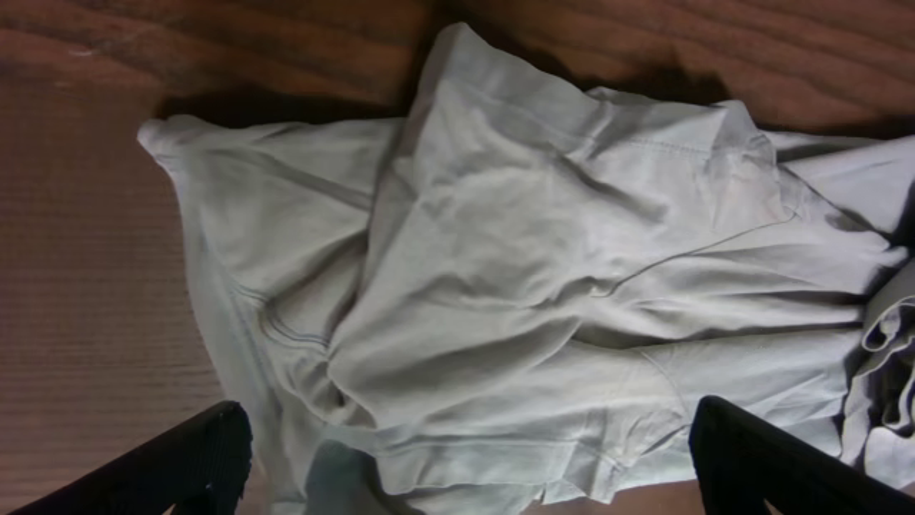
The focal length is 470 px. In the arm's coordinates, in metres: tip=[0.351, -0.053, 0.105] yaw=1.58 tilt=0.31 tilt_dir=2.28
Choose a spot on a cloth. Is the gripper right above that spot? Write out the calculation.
Cloth: pixel (554, 316)
Where the gripper would land: (402, 280)
Error right in the image ≈ 0.069 m
Error up in the image ≈ -0.023 m
Image right, in the arm's axes = (cos(yaw), sin(yaw)) = (cos(1.58), sin(1.58)) = (-0.009, 1.000)
Image up, in the arm's axes = (-sin(yaw), cos(yaw)) = (-1.000, -0.009)
Move = error right · image right + error up · image up = 0.069 · (-0.009, 1.000) + (-0.023) · (-1.000, -0.009) = (0.022, 0.069) m
Goal = tip + move = (0.351, -0.053) + (0.022, 0.069) = (0.373, 0.016) m
Distance to move = √(0.022² + 0.069²) = 0.072 m
Lined up (within 0.02 m)? 0.072 ≥ 0.02, so no
